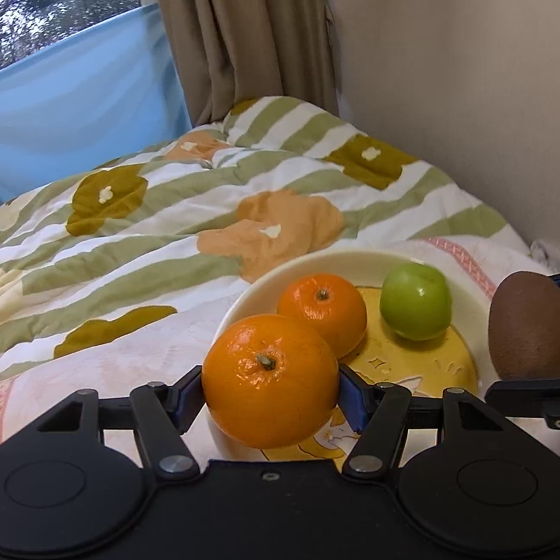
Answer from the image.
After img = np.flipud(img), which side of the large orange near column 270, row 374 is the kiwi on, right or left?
right
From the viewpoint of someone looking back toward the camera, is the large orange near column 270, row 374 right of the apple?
yes
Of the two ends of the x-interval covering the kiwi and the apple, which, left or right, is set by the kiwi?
right
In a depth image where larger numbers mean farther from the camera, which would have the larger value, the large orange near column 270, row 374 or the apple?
the apple
